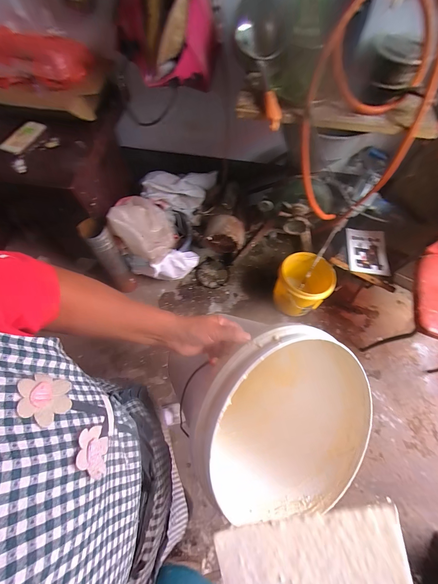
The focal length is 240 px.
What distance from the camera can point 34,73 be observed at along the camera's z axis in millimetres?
848

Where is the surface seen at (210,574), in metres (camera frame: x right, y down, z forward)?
(-0.033, 1.068, 0.911)

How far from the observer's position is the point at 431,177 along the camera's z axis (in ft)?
3.226

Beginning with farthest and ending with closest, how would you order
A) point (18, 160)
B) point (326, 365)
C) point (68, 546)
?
point (18, 160) → point (326, 365) → point (68, 546)

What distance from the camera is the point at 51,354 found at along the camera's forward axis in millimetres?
222

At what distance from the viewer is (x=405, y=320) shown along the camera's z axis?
4.562 ft

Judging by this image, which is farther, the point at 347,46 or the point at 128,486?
the point at 347,46

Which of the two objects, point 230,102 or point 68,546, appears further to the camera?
point 230,102

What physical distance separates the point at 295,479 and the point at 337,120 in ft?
2.826

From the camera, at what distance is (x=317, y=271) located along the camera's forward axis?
125.2 cm

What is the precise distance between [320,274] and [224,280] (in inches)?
21.43

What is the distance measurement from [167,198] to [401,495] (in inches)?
68.35

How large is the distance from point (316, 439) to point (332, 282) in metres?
0.887

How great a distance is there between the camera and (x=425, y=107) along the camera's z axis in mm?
611

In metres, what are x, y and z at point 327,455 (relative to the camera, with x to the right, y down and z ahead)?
(0.206, 0.309, 0.457)

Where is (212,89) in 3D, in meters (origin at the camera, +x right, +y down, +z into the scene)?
(-0.022, -0.734, 0.874)

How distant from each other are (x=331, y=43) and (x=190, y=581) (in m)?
1.694

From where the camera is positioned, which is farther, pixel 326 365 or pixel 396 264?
pixel 396 264

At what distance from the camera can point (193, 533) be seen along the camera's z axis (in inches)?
38.49

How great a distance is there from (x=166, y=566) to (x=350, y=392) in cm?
100.9

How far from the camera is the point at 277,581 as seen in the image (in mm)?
226

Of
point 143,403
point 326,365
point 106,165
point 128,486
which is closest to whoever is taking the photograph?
point 128,486

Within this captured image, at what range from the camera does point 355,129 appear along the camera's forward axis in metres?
0.672
